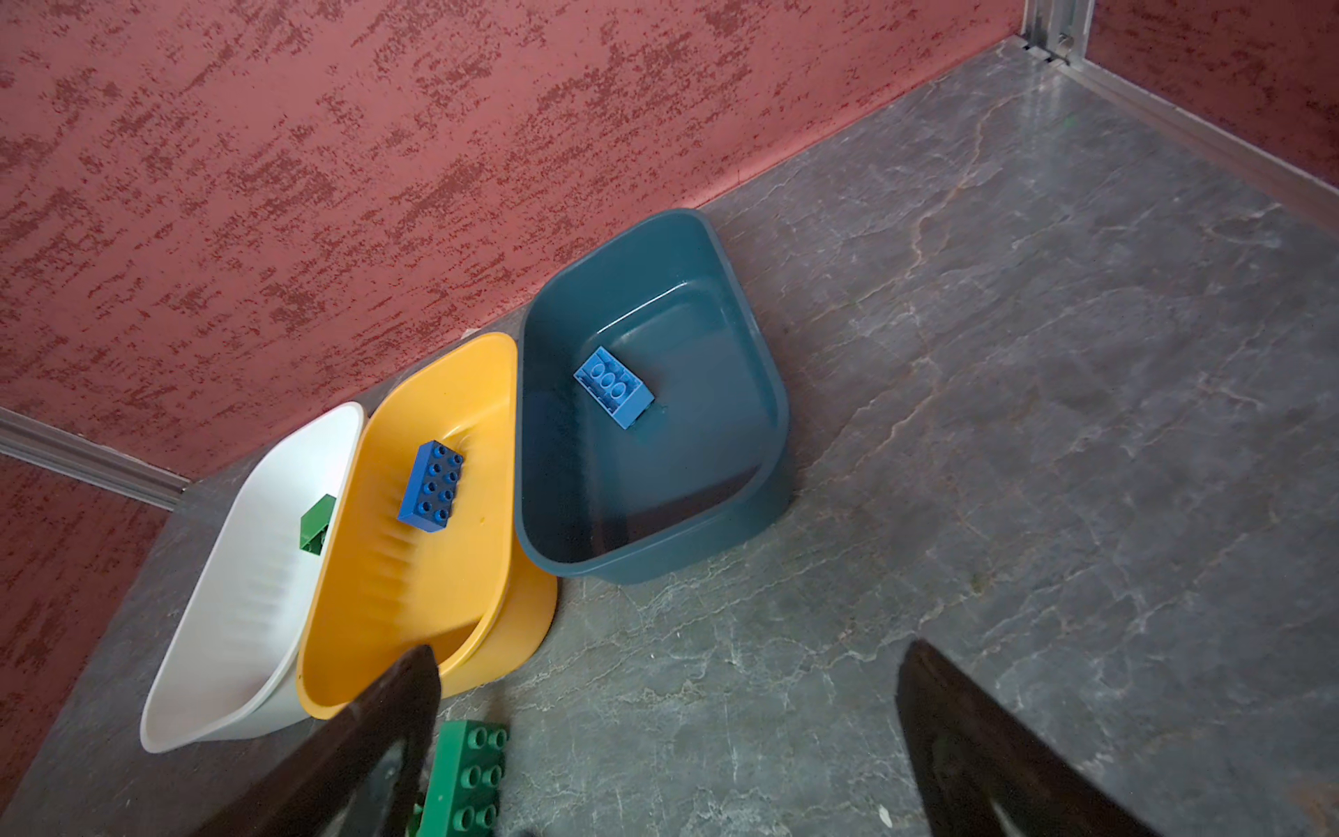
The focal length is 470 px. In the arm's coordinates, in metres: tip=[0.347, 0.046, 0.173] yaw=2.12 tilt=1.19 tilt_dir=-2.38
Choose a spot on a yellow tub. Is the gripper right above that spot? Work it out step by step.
Yellow tub: pixel (453, 588)
Spot straight below the gripper: (829, 743)
Error right in the image ≈ -0.249 m
Error up in the image ≈ 0.099 m
Image right, in the arm's axes = (cos(yaw), sin(yaw)) = (cos(2.12), sin(2.12)) = (-0.522, 0.853)
Image up, in the arm's axes = (-sin(yaw), cos(yaw)) = (-0.853, -0.522)
Move = error right * image right + error up * image up = -0.249 * (-0.522, 0.853) + 0.099 * (-0.853, -0.522) = (0.046, -0.264) m
Goal = tip + move = (0.347, 0.046) + (0.046, -0.264) = (0.393, -0.218) m
Distance to move = sqrt(0.046^2 + (-0.264)^2) = 0.268 m
Lined up (within 0.02 m)? 0.268 >= 0.02, so no
